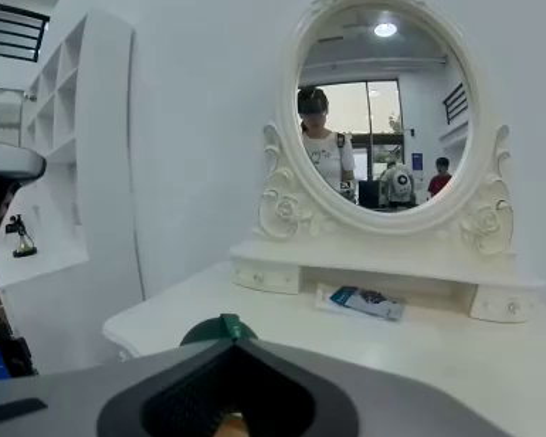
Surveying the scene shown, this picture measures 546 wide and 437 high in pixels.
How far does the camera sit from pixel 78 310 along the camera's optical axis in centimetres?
59.5

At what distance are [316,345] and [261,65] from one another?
0.721 m

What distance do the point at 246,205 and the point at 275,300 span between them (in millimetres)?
316

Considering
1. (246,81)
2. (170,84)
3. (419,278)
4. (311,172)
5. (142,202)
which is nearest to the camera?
(419,278)

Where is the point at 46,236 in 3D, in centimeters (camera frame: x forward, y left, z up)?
(87.3, 138.5, -9.2)

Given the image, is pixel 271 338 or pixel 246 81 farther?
pixel 246 81

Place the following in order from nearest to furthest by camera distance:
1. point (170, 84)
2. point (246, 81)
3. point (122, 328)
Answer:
point (122, 328), point (246, 81), point (170, 84)

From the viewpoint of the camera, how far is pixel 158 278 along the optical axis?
0.871 metres

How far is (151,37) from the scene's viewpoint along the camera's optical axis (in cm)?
71.0

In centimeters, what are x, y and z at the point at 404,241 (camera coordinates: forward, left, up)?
(47.9, -31.1, -5.1)

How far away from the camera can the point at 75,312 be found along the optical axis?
58.2 cm

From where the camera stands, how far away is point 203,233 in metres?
0.738

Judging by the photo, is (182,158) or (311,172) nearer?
(311,172)

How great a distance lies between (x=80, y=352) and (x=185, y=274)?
23.29 inches

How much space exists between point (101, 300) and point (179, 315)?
665mm

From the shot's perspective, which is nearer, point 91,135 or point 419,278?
point 419,278

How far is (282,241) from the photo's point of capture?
1.930ft

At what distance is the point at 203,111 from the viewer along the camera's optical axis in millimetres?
670

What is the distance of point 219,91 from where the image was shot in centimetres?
64.0

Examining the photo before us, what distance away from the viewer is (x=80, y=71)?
0.557 meters

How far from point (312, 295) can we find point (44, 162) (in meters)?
0.516

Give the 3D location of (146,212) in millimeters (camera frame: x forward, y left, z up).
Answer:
(838, 552, 34)

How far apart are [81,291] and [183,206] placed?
559mm
